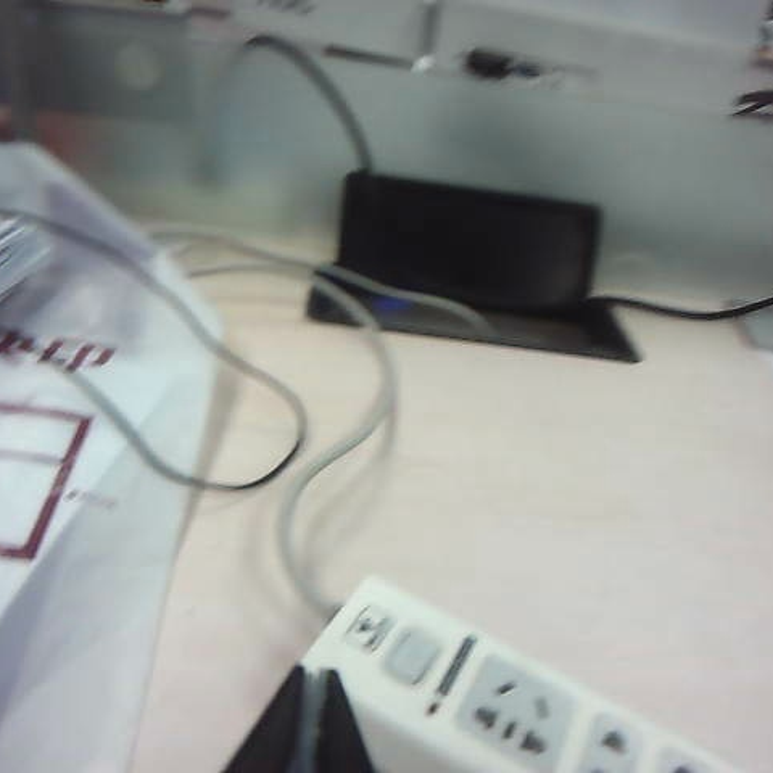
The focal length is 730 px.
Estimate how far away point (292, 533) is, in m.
0.356
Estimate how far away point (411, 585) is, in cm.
33.8
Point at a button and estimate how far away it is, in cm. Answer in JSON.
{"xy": [413, 656], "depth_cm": 26.3}
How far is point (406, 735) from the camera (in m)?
0.237
